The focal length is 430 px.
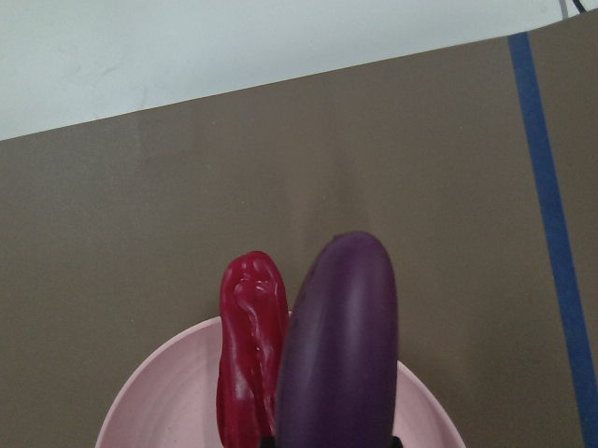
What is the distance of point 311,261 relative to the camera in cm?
25.0

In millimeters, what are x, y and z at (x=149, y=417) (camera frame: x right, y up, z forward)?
(-84, -108, 243)

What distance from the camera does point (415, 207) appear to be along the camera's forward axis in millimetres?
241

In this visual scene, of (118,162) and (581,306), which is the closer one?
(581,306)

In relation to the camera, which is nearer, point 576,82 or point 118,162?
point 576,82

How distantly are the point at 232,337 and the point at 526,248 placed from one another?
6.16 inches

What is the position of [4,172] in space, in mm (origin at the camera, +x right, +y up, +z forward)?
(-209, 38, 306)

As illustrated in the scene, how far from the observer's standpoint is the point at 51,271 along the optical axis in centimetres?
28.9

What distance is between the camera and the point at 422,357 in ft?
0.758

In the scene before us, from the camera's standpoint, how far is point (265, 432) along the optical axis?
190 millimetres

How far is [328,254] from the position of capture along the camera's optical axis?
0.511 ft

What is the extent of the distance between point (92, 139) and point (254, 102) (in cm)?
11.6

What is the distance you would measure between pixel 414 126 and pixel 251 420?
175mm

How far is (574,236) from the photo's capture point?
8.70 inches

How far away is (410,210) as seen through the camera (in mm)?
241

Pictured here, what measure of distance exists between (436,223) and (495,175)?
4.0 cm

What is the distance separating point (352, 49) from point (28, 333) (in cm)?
32.0

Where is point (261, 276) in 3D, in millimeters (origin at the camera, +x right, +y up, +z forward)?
(-17, -23, 199)

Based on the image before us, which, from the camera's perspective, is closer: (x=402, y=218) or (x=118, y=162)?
(x=402, y=218)

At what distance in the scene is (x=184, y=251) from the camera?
10.57 inches

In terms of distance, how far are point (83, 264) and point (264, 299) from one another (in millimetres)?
152
